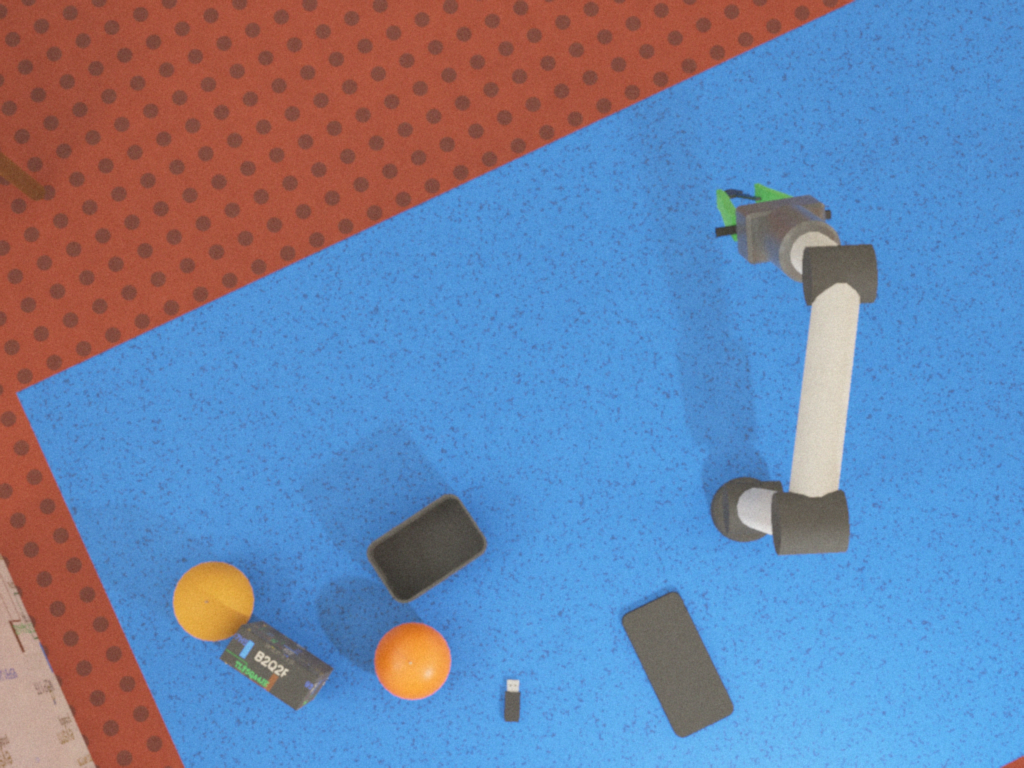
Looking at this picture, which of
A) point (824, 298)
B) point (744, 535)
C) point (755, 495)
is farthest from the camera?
point (744, 535)

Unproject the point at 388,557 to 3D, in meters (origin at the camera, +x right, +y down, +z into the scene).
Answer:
(-0.131, 0.184, 1.895)

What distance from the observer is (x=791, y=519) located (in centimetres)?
145.8

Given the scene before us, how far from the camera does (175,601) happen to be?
1836mm

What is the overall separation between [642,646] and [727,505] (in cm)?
19.1

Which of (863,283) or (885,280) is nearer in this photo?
(863,283)

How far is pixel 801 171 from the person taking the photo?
194.3cm

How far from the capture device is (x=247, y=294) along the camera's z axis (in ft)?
6.324

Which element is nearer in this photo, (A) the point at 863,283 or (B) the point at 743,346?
(A) the point at 863,283

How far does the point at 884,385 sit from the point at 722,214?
0.960 feet

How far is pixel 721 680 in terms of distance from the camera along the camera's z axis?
187.8cm

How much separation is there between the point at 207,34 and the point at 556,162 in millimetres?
1167

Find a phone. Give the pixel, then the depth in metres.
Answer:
(677, 664), 1.879 metres

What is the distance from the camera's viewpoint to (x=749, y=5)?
9.605 feet

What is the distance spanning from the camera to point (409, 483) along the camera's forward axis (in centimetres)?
190.7

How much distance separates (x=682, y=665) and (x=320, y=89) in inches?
54.38

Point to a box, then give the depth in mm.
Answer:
(276, 664), 1733 mm

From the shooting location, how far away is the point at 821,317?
60.09 inches

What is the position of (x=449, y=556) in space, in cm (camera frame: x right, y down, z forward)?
(-6.6, 18.3, 189.6)
